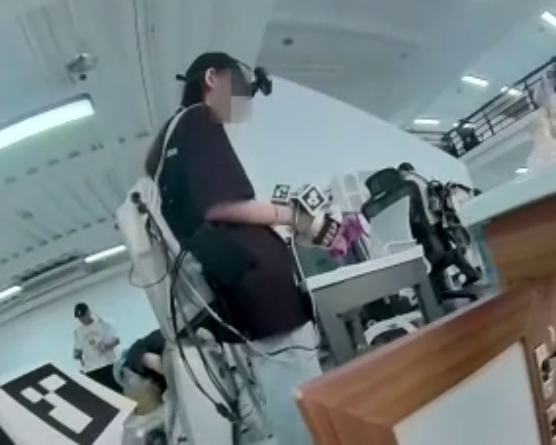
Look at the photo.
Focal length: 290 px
In this picture, how far from the camera is the door near (412, 387)? Round it. -> The camera sees the door near (412, 387) at a depth of 7 inches.
Would you say pixel (280, 112) or pixel (488, 306) is farther from the camera? -> For pixel (280, 112) versus pixel (488, 306), the deeper object is pixel (280, 112).
Estimate depth: pixel (190, 87). Round it. -> By my estimate, pixel (190, 87) is 38 inches from the camera.
Pixel (139, 212) is how far from the camera? Round it. -> In this image, the depth of pixel (139, 212) is roughly 34 inches.
Looking at this photo, what's the depth of pixel (498, 412)? Round it. -> From where the picture was taken, pixel (498, 412) is about 7 inches away.
Depth of pixel (196, 273) from the viewer? Round it. -> From where the picture was taken, pixel (196, 273) is about 31 inches away.
